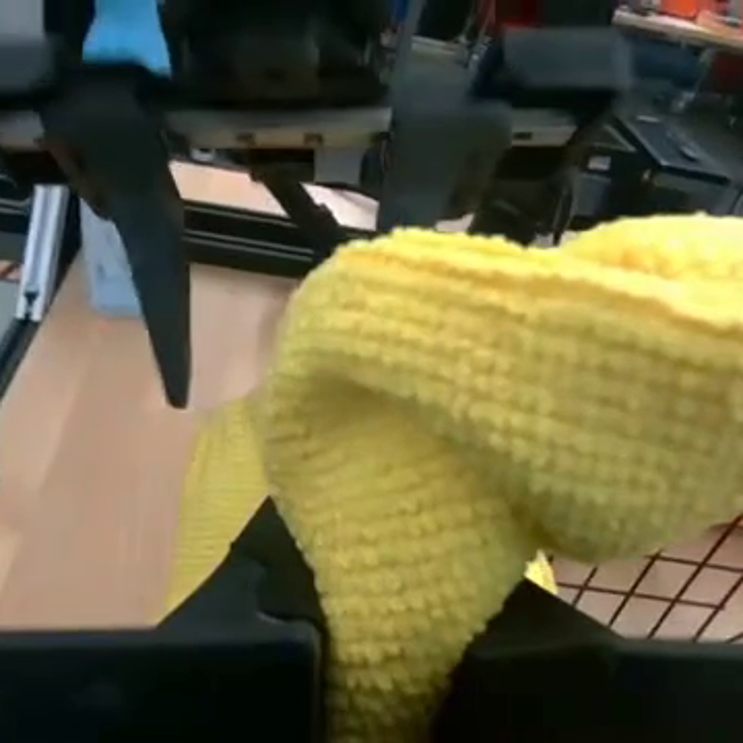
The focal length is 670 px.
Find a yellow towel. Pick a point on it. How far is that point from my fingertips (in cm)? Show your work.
Where the fingertips would meet: pixel (349, 489), depth ≈ 10.9 cm
Yellow towel: pixel (521, 403), depth ≈ 6.3 cm
Forward = object depth - fingertip depth = 6.3 - 10.9 = -4.6 cm
Right of the fingertips ≈ 1.2 cm
Down from the fingertips ≈ -1.6 cm
Straight-line distance = √(forward² + right² + down²) = √((-4.6)² + 1.2² + (-1.6)²) = 5.0 cm
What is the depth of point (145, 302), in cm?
17.8
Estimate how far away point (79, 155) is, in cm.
17.1
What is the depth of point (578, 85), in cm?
16.4
